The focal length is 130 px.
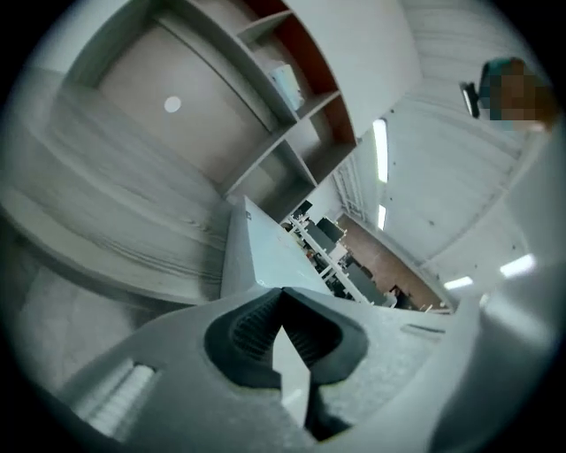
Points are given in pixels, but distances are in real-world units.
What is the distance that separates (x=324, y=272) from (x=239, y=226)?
232.2 centimetres

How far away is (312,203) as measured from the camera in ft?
14.62

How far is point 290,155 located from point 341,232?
7.558ft

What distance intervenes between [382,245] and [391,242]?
1.075 feet

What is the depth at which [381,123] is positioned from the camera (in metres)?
1.19

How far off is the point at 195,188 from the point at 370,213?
5093 mm

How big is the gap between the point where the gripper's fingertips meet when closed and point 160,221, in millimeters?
174

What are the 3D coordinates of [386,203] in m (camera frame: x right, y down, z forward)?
(2.768, -0.525, 3.020)

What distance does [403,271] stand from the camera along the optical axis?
339.0cm

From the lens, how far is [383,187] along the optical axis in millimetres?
2695

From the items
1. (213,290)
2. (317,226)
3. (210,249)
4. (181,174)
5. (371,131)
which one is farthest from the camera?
(317,226)

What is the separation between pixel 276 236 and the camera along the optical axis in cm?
30.3

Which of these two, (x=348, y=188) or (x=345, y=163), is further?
(x=348, y=188)

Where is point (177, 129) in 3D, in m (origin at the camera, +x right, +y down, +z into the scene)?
(-0.326, -0.288, 0.298)

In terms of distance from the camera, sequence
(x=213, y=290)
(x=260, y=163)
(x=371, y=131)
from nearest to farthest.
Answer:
(x=213, y=290) → (x=260, y=163) → (x=371, y=131)

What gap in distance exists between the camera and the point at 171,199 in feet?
0.60

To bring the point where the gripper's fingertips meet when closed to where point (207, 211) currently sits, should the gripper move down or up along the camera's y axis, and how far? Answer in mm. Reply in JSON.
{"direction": "up", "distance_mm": 78}

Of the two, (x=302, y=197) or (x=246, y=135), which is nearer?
(x=246, y=135)

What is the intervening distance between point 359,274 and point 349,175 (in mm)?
2625

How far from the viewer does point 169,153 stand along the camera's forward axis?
0.29 meters

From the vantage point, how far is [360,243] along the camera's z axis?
4.50 metres

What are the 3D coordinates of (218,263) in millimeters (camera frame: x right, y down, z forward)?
(-90, 57, 174)

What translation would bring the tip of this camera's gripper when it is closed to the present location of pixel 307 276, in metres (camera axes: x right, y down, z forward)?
(0.039, 0.050, 0.135)

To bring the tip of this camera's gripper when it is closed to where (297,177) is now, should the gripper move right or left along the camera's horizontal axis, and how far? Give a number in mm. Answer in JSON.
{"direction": "right", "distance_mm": 61}

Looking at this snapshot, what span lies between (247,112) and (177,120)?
0.23 m

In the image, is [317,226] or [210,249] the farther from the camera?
[317,226]

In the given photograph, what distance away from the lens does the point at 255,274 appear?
12.3 centimetres
